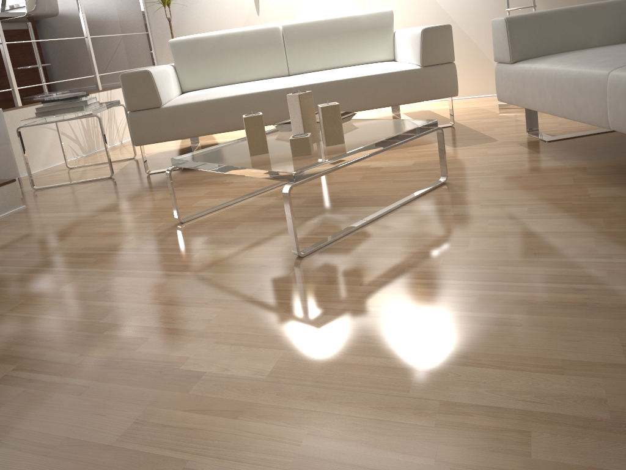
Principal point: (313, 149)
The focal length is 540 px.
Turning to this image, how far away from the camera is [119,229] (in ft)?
6.83

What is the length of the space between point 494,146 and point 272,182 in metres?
1.04

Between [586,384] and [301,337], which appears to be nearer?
[586,384]

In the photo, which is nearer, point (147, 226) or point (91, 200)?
point (147, 226)

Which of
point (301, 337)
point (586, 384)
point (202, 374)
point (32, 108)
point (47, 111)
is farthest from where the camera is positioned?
point (32, 108)

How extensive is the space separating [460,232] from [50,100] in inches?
98.8

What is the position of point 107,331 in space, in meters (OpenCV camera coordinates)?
(-0.49, 0.44, 1.29)

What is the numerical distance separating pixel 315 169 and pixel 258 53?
198 centimetres

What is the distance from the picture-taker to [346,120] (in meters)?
2.21

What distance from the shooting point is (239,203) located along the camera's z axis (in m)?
2.19

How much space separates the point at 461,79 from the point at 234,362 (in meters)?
3.32

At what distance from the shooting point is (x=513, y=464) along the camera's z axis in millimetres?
741

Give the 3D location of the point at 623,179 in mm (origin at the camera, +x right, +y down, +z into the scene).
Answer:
(1045, 100, 1803)

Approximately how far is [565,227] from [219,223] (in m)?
1.15

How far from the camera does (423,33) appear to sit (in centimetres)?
283

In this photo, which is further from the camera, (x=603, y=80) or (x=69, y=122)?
(x=69, y=122)

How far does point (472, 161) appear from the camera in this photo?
2.28 meters

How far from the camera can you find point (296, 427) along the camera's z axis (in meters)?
0.88

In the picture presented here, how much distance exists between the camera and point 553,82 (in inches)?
78.5

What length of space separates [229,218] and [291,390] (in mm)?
1089

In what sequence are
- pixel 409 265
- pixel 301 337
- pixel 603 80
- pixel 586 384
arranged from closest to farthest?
pixel 586 384 < pixel 301 337 < pixel 409 265 < pixel 603 80

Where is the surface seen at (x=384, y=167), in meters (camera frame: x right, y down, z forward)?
(0.32, 0.08, 2.40)

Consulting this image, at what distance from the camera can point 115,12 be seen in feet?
16.2
